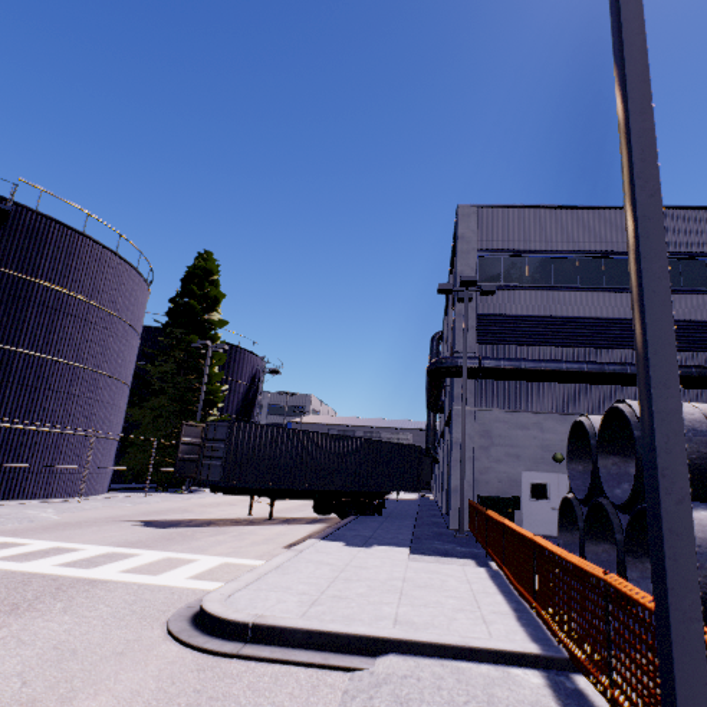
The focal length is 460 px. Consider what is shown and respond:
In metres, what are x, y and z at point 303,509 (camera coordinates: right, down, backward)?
(-2.63, 8.62, -25.57)

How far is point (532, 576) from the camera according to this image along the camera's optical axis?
7385 millimetres

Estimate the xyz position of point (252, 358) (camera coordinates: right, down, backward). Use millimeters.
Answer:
(-9309, 486, -43730)

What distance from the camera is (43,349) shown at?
21020 millimetres

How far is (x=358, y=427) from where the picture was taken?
67.6 m

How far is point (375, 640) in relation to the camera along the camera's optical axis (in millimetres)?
5605

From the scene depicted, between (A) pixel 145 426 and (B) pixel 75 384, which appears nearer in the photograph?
(B) pixel 75 384

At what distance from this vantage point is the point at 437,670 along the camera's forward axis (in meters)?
5.08

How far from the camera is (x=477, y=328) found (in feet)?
68.6

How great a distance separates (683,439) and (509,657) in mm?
4115

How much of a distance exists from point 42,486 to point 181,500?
7052mm

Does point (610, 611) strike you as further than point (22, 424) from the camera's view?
No

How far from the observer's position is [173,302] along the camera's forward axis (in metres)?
35.3

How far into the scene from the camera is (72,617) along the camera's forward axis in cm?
659

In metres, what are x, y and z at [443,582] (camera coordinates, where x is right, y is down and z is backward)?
(1.75, 4.38, -8.68)

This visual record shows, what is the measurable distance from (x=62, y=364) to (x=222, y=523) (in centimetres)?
1105

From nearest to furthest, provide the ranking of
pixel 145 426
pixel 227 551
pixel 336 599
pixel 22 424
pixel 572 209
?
pixel 336 599, pixel 227 551, pixel 22 424, pixel 572 209, pixel 145 426

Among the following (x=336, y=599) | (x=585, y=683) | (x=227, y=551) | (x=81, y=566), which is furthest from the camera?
(x=227, y=551)

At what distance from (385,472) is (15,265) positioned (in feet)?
61.0

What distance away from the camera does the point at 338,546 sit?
39.8 ft

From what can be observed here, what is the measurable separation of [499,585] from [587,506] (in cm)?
290

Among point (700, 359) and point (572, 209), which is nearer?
point (700, 359)

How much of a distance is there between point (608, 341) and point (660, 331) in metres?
19.5
